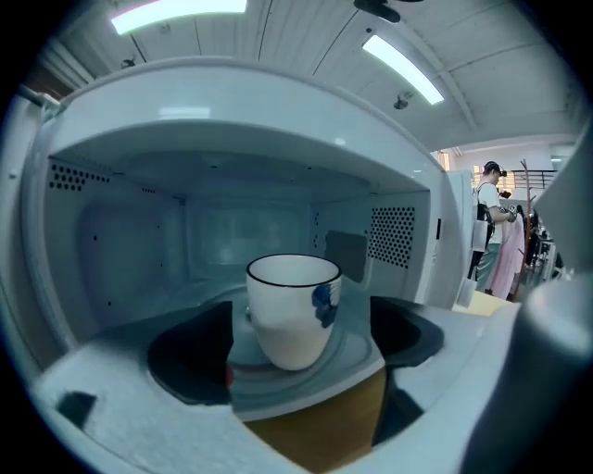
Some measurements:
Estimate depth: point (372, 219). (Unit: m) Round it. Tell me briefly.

From the viewpoint of this photo, point (372, 219) is 0.18 m away.

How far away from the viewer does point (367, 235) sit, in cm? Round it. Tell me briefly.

From where the picture was taken, point (367, 235) is about 19 cm away.

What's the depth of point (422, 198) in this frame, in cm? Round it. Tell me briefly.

Measured from the camera, point (422, 198) is 11 cm away.

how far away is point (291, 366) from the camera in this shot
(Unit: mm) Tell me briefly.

The distance between the lens and point (291, 366) is 111 mm.

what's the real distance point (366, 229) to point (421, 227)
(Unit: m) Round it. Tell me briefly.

Straight-line distance, point (366, 229) to point (421, 227): 0.08 m.

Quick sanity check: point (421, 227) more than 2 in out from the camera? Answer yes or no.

yes

